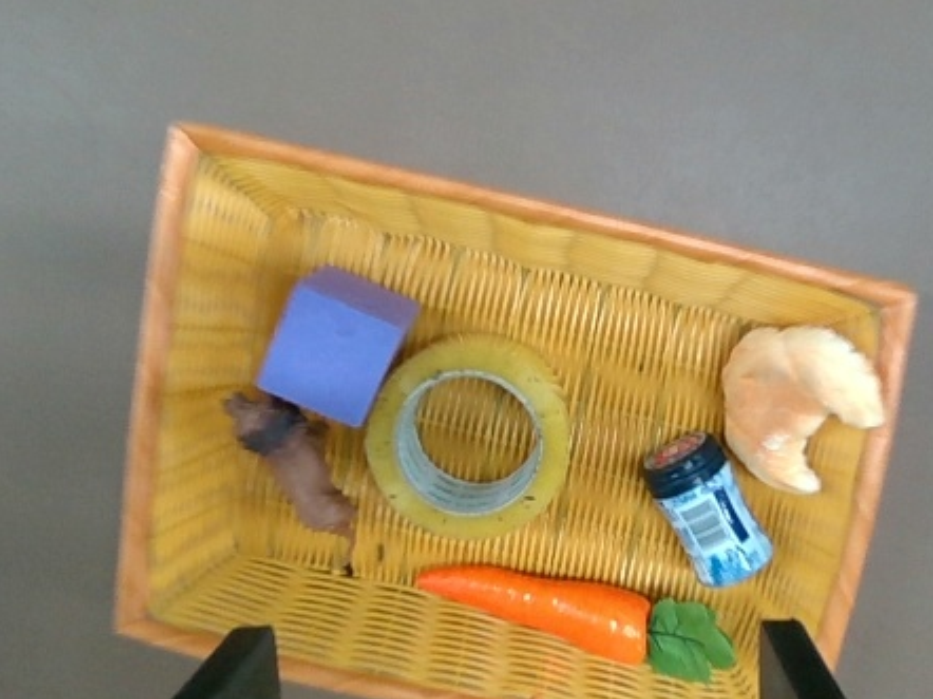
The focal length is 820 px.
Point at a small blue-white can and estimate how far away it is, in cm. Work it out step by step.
Location: (689, 476)
Endpoints: (671, 441), (743, 580)
Apparent span = √((743 − 671)² + (580 − 441)²) = 157 px
True span ≈ 8.5 cm
Distance from the camera = focal length × true span ÷ apparent span = 820 × 8.5 ÷ 157 = 44.4 cm
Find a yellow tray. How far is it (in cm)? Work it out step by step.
Location: (638, 311)
Endpoints: (135, 378), (868, 541)
Apparent span = √((868 − 135)² + (541 − 378)²) = 751 px
True span ≈ 38.8 cm
Distance from the camera = focal length × true span ÷ apparent span = 820 × 38.8 ÷ 751 = 42.4 cm
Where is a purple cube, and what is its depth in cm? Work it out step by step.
Location: (343, 324)
Endpoints: (308, 408), (365, 279)
Apparent span = √((365 − 308)² + (408 − 279)²) = 141 px
True span ≈ 7.7 cm
Distance from the camera = focal length × true span ÷ apparent span = 820 × 7.7 ÷ 141 = 44.8 cm
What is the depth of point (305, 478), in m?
0.445
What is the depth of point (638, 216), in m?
0.464
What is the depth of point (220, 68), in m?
0.457
